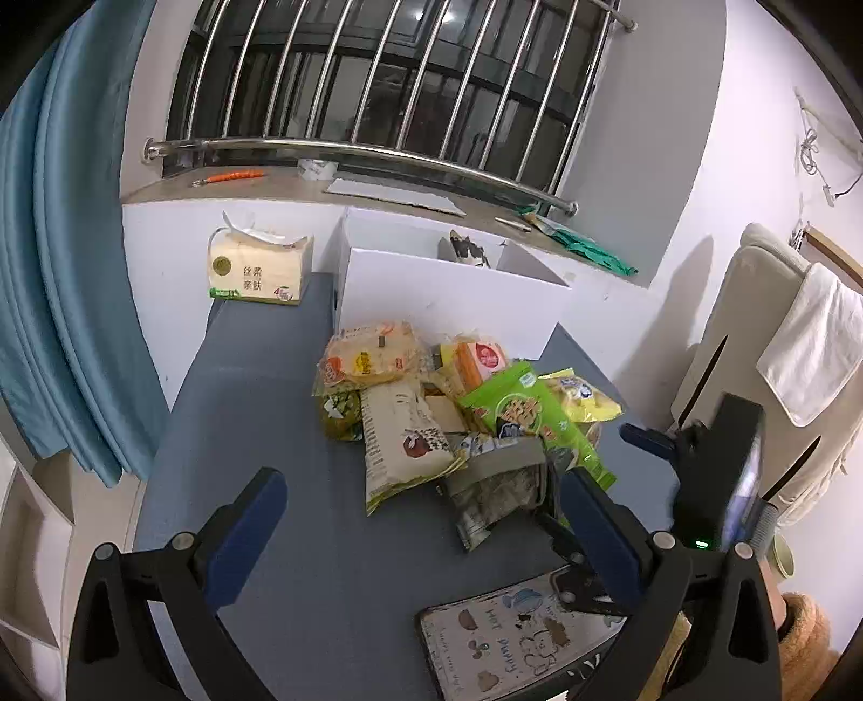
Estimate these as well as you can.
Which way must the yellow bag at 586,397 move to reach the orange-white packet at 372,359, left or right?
left

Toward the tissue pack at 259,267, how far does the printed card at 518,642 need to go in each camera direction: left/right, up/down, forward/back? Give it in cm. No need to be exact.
left 26 cm, up 30 cm, forward 21 cm

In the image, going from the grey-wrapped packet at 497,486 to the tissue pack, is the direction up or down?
up

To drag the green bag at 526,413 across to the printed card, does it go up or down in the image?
down

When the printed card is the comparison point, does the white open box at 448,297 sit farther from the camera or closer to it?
farther

